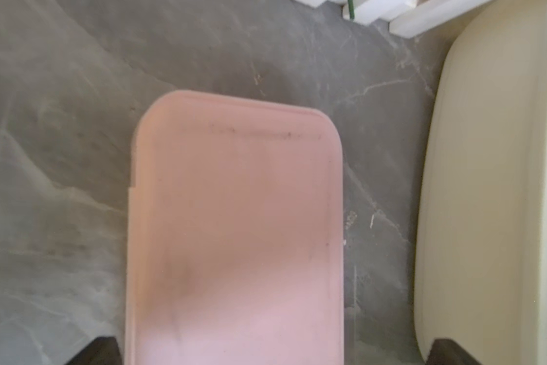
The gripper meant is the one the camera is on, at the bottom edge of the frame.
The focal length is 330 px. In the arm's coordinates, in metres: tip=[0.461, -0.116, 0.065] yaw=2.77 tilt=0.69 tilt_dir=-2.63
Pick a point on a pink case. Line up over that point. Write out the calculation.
Pink case: at (234, 283)
Spot straight below the gripper: (231, 321)
Offset right in the image ≈ 0.002 m
Offset up in the image ≈ 0.012 m
Image right, in the arm's axes = (cos(yaw), sin(yaw)) = (cos(2.77), sin(2.77)) = (-0.932, 0.363)
Image up, in the arm's axes = (-sin(yaw), cos(yaw)) = (-0.363, -0.932)
Move = offset right × image right + offset up × image up = 0.002 × (-0.932, 0.363) + 0.012 × (-0.363, -0.932) = (-0.006, -0.010) m
Target = tip + move = (0.461, -0.116) + (-0.006, -0.010) = (0.455, -0.126) m
Distance to move = √((-0.006)² + (-0.010)²) = 0.012 m
Lined up before the move (within 0.02 m)? 0.012 < 0.02, so yes
